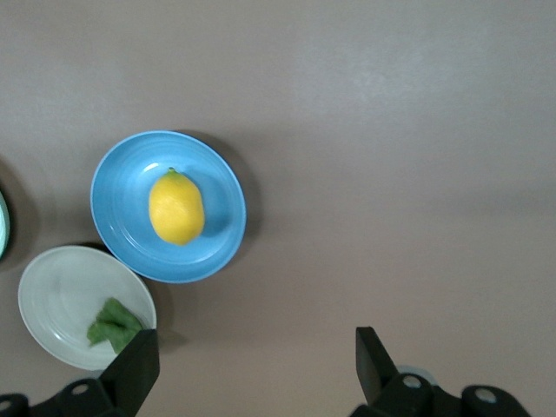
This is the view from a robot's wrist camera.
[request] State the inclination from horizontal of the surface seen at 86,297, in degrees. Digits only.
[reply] 1
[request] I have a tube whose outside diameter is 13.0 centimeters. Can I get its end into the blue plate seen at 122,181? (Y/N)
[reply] Y
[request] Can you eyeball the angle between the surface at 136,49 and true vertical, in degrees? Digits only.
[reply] 90
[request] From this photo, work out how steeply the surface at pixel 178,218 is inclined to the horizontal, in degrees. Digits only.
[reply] 14
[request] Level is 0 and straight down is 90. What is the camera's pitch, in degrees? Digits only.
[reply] 74
